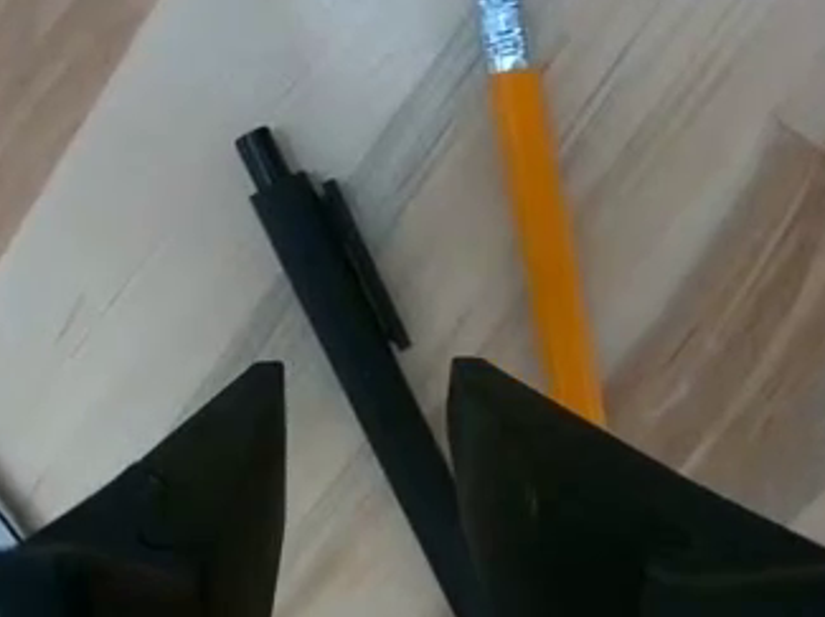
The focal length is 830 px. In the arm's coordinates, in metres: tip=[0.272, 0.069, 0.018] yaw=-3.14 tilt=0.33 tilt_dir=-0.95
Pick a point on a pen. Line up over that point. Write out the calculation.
Pen: pixel (346, 308)
Where the gripper would land: (391, 365)
Error right in the image ≈ -0.007 m
Error up in the image ≈ 0.009 m
Image right, in the arm's axes = (cos(yaw), sin(yaw)) = (cos(-3.14), sin(-3.14)) = (-1.000, -0.002)
Image up, in the arm's axes = (-sin(yaw), cos(yaw)) = (0.002, -1.000)
Move = error right × image right + error up × image up = -0.007 × (-1.000, -0.002) + 0.009 × (0.002, -1.000) = (0.007, -0.009) m
Goal = tip + move = (0.272, 0.069) + (0.007, -0.009) = (0.279, 0.060) m
Length of the move = √(0.007² + (-0.009)²) = 0.011 m
Already lined up (within 0.02 m)? 0.011 < 0.02, so yes
